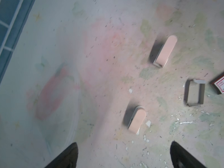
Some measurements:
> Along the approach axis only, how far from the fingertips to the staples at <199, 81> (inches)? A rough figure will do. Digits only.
6
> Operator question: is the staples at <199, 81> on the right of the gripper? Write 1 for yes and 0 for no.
1
